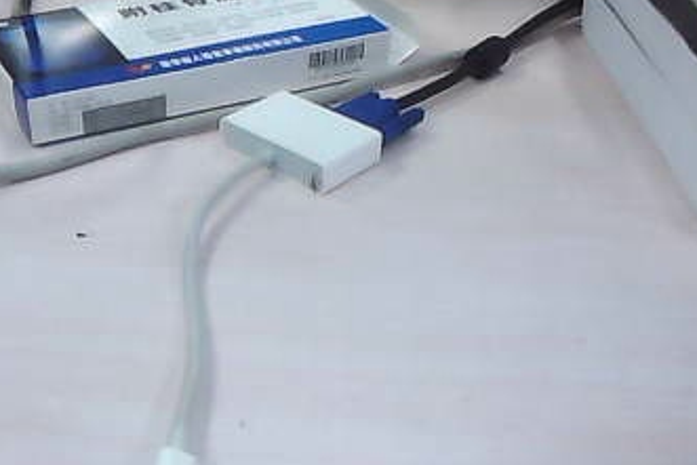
**Question:** Length of the small white adapter at (x=304, y=137) (m)? Reply in plain English.
**Answer:** The span of the small white adapter at (x=304, y=137) along its longest direction is 0.062 metres.

**Question:** Need depth of the blue-and-white box at (x=112, y=64) from the camera. Use m. Reply in plain English.
**Answer:** Measured from the camera, the blue-and-white box at (x=112, y=64) is 0.429 metres away.

